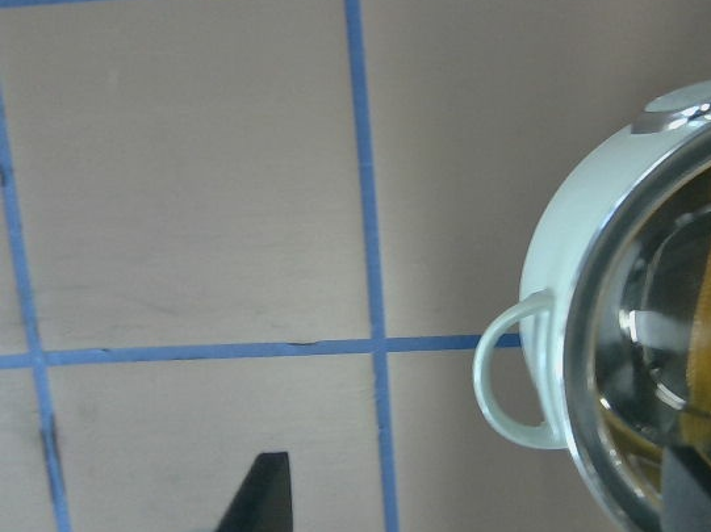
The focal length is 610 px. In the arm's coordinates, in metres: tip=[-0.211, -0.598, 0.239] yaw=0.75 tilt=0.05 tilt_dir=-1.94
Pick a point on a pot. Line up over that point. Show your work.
Pot: pixel (618, 255)
Spot straight below the gripper: (460, 286)
Error right in the picture: about 0.069 m
Error up in the picture: about 0.038 m
Picture right, in the arm's axes = (cos(yaw), sin(yaw)) = (cos(0.75), sin(0.75)) = (0.732, 0.682)
Picture up, in the arm's axes = (-sin(yaw), cos(yaw)) = (-0.682, 0.732)
Move = error right * picture right + error up * picture up = 0.069 * (0.732, 0.682) + 0.038 * (-0.682, 0.732) = (0.025, 0.075) m
Goal = tip + move = (-0.211, -0.598) + (0.025, 0.075) = (-0.186, -0.523) m
Distance to move = sqrt(0.025^2 + 0.075^2) = 0.079 m
Lined up already (within 0.02 m)? 0.079 >= 0.02, so no
